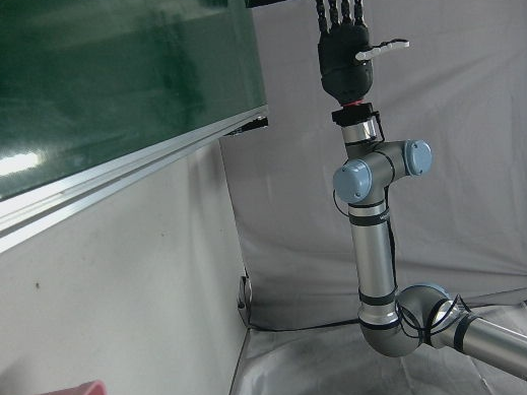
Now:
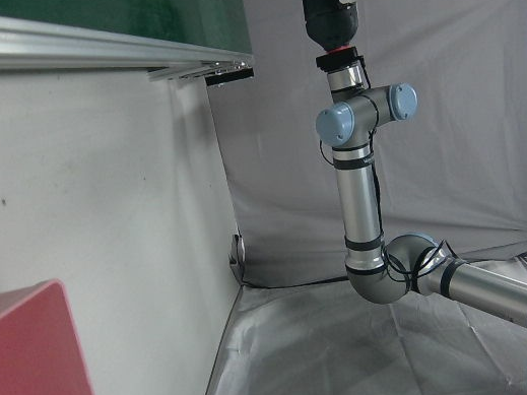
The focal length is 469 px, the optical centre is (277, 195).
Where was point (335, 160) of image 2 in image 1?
[351, 215]
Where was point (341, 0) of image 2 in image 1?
[357, 57]
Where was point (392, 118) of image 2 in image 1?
[407, 173]
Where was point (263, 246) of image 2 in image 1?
[270, 287]
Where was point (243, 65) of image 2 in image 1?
[259, 118]
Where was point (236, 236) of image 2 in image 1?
[243, 277]
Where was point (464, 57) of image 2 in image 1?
[473, 106]
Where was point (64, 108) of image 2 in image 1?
hidden
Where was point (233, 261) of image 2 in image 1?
[240, 305]
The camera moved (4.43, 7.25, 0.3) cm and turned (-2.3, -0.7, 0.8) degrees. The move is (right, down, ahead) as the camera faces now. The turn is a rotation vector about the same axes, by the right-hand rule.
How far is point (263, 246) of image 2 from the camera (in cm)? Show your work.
In image 1: (270, 287)
Lens distortion: small
Corrected for the turn = (270, 287) rotated by (2.3, 0.7, -0.8) degrees = (277, 268)
Disparity in y = 268 - 246 = 22 px
Pixels from centre = 268 - 195 = 73 px
Depth = (focal length × move down - pixels from centre × move ahead) / disparity = (469 × 7.25 - 73 × 0.3) / 22 = (3400.25 - 21.9) / 22 = 3378.35 / 22 = 153.6 cm
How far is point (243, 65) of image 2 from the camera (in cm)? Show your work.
In image 1: (259, 118)
Lens distortion: small
Corrected for the turn = (259, 118) rotated by (2.3, 0.7, -0.8) degrees = (263, 99)
Disparity in y = 99 - 65 = 34 px
Pixels from centre = 99 - 195 = -96 px
Depth = (focal length × move down - pixels from centre × move ahead) / disparity = (469 × 7.25 - (-96) × 0.3) / 34 = (3400.25 - (-28.8)) / 34 = 3429.05 / 34 = 100.9 cm
